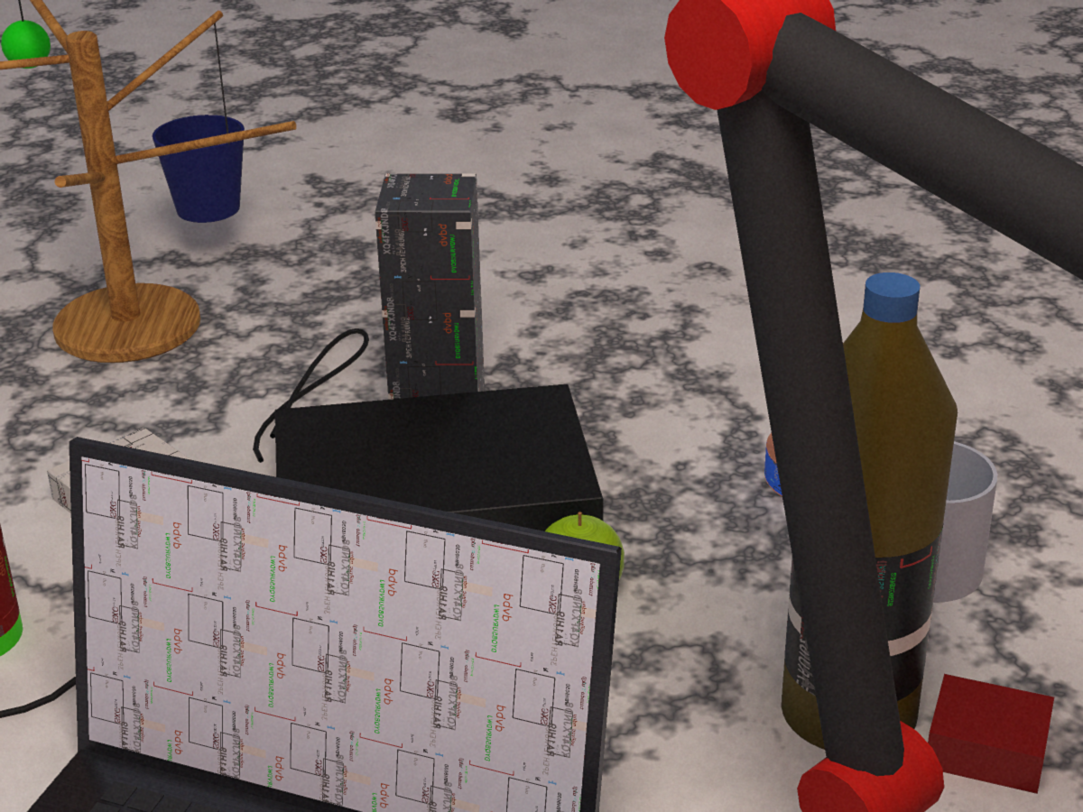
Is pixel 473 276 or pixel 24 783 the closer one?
pixel 24 783

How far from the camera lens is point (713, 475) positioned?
4.453 feet

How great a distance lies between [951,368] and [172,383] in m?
0.673

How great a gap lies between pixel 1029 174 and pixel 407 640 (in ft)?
1.456

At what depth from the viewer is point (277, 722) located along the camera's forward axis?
1.026m

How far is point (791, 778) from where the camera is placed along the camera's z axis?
42.18 inches

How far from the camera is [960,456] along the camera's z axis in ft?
4.057

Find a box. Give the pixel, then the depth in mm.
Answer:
(450, 453), 1313 mm

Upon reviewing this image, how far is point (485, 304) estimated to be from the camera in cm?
160.5

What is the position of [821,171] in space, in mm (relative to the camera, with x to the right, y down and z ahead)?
(300, -251, 1847)

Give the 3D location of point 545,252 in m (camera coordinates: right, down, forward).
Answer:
(0.004, -0.151, 1.695)

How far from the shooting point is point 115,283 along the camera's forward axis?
1.538 meters

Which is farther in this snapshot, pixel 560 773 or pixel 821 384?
pixel 560 773

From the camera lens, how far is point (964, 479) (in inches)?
48.93

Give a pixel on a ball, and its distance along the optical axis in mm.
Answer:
(25, 41), 1534 mm

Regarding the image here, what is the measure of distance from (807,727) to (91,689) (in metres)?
0.448

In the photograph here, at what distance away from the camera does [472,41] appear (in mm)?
2210

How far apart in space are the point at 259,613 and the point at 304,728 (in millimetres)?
75

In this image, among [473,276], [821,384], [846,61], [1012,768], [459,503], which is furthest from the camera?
[473,276]
